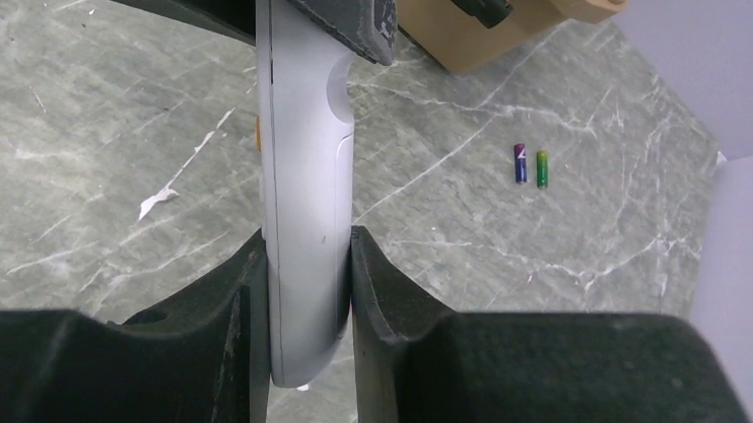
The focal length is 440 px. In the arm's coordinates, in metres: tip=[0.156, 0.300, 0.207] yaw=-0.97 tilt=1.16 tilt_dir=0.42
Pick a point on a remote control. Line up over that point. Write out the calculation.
Remote control: at (303, 230)
Where the gripper would land: (221, 265)
Gap right in the picture ~ -0.016 m (measured in the arm's xy plane; from this camera angle, the point appears right of the landing spot)
Gap up in the picture ~ -0.005 m (measured in the arm's xy plane; from this camera angle, the point appears above the landing spot)
Picture right, in the arm's axes = (cos(yaw), sin(yaw)) = (cos(-0.97), sin(-0.97)) = (0.565, -0.825)
Picture up, in the arm's axes = (-sin(yaw), cos(yaw)) = (0.825, 0.565)
Move = gap right * picture right + gap up * picture up = -0.016 * (0.565, -0.825) + (-0.005) * (0.825, 0.565) = (-0.013, 0.010) m
Target = tip + move = (0.156, 0.300) + (-0.013, 0.010) = (0.143, 0.310) m
Length of the move = sqrt((-0.013)**2 + 0.010**2) = 0.016 m
Lined up already (within 0.02 m)? 0.016 < 0.02, so yes
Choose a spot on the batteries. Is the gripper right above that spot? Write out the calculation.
Batteries: at (543, 169)
Where the gripper would land: (221, 265)
Gap right in the picture ~ 0.349 m
Gap up in the picture ~ 0.113 m
Picture right, in the arm's axes = (cos(yaw), sin(yaw)) = (cos(-0.97), sin(-0.97)) = (0.565, -0.825)
Picture up, in the arm's axes = (-sin(yaw), cos(yaw)) = (0.825, 0.565)
Move = gap right * picture right + gap up * picture up = 0.349 * (0.565, -0.825) + 0.113 * (0.825, 0.565) = (0.290, -0.224) m
Target = tip + move = (0.156, 0.300) + (0.290, -0.224) = (0.446, 0.076) m
Length of the move = sqrt(0.290**2 + (-0.224)**2) = 0.366 m
Lined up (within 0.02 m)? 0.366 >= 0.02, so no
